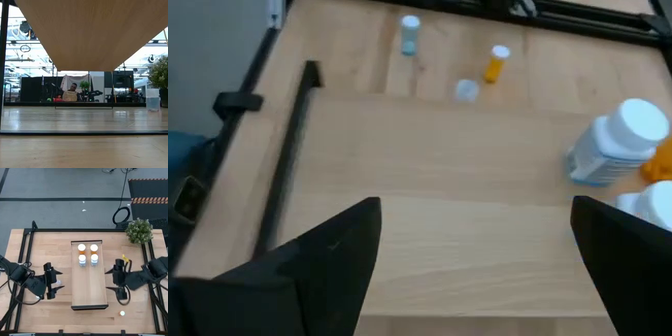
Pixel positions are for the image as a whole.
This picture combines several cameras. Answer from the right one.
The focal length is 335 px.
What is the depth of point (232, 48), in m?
1.557
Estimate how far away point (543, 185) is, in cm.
29.9
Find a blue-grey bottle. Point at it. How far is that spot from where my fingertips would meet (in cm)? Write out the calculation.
Where the fingertips would meet: at (475, 208), depth ≈ 10.9 cm
Blue-grey bottle: at (409, 35), depth ≈ 52.4 cm
Ahead = object depth - fingertip depth = 52.4 - 10.9 = 41.5 cm
Right of the fingertips ≈ -6.2 cm
Down from the fingertips ≈ -20.1 cm
Total distance = sqrt(ahead^2 + right^2 + down^2) = sqrt(41.5^2 + (-6.2)^2 + (-20.1)^2) = 46.5 cm
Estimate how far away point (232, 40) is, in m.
1.578
